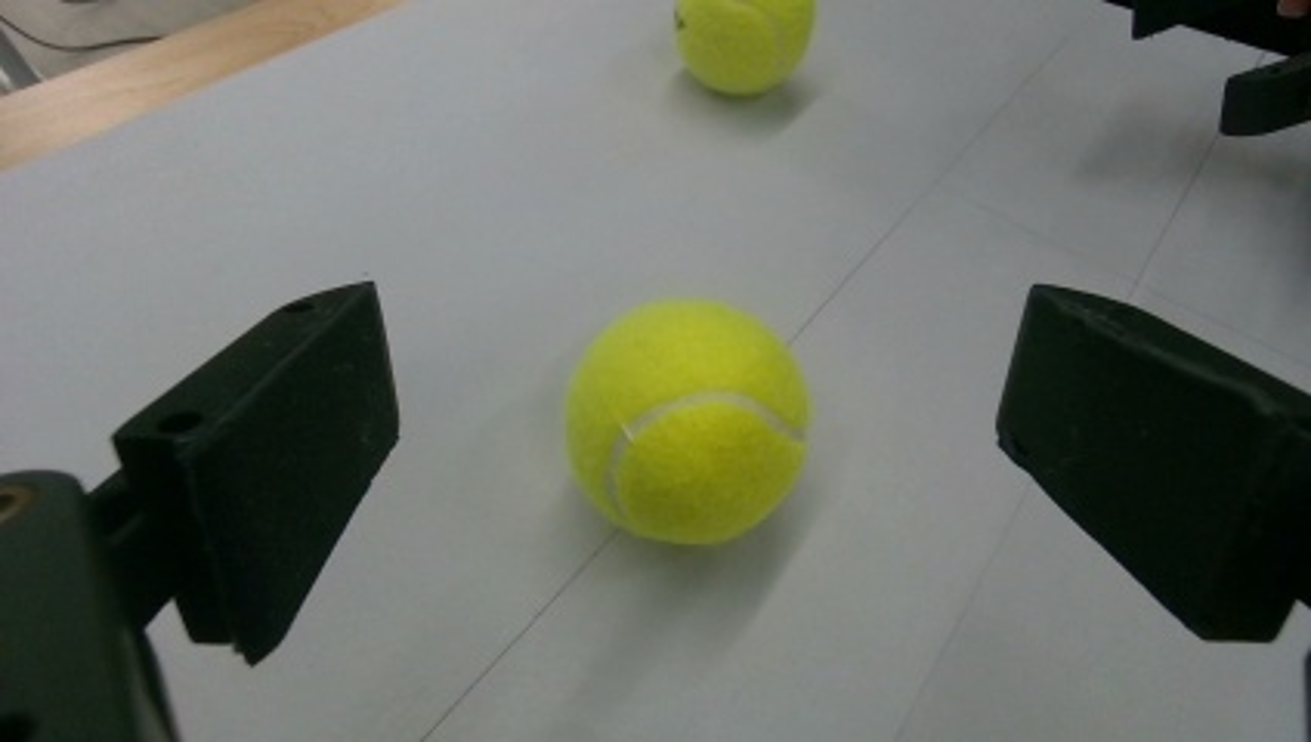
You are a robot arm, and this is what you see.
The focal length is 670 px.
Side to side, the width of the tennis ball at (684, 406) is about 6.0 cm.
